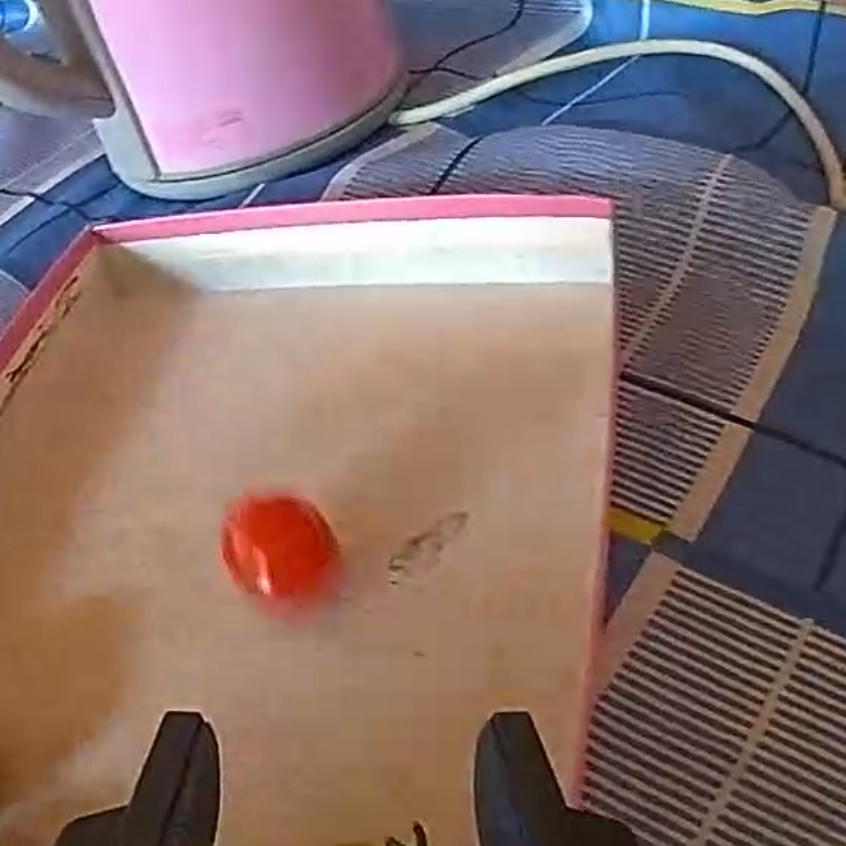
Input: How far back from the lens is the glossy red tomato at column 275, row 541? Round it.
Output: 0.22 m
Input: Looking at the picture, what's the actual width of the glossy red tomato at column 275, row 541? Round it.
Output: 0.03 m
